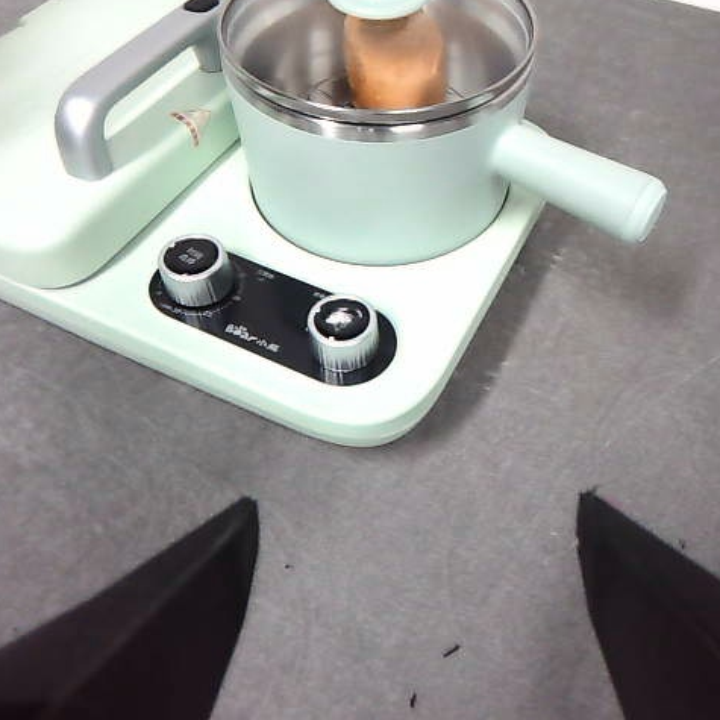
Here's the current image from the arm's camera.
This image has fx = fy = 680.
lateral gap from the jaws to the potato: Left 1.3cm.
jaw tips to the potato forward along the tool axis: 26.0cm.
